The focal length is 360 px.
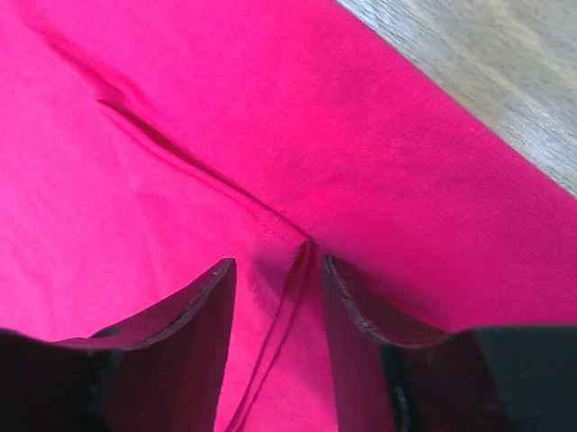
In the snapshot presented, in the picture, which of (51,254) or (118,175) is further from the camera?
(51,254)

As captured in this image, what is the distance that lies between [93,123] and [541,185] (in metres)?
0.198

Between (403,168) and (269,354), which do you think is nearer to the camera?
(403,168)

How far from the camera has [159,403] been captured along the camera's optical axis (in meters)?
0.063

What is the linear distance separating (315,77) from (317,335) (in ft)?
0.353

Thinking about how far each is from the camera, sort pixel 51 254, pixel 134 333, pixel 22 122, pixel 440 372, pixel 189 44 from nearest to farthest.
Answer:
pixel 440 372, pixel 134 333, pixel 189 44, pixel 22 122, pixel 51 254

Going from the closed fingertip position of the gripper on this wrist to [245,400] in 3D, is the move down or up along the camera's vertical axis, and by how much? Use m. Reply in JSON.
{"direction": "down", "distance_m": 0.078}

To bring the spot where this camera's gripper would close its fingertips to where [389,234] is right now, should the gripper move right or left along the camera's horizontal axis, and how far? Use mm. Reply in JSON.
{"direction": "right", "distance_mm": 42}

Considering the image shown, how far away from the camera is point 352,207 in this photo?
0.441 ft

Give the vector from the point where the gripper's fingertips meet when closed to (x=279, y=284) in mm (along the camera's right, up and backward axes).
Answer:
(1, -10, -7)

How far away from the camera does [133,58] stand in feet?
0.510

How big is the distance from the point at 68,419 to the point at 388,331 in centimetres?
5.5

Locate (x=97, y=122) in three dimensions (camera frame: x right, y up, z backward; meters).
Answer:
(-0.099, 0.049, -0.181)

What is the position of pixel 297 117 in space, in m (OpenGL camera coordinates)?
(0.003, 0.038, -0.133)

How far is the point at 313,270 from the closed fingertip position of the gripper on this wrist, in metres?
0.015

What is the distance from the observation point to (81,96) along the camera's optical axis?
0.180 metres

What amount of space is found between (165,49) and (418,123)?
107 millimetres

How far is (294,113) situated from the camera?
0.438ft

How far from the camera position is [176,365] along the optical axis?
6.9 centimetres

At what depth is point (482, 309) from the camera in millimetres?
127

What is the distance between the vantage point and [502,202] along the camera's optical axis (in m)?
0.114

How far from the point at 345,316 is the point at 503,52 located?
0.093m

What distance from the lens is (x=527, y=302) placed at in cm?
12.0

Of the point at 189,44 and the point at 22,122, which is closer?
the point at 189,44

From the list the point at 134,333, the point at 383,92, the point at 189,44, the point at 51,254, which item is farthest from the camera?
the point at 51,254

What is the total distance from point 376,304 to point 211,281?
0.168 ft

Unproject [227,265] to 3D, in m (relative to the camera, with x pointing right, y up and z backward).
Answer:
(-0.023, -0.017, -0.129)
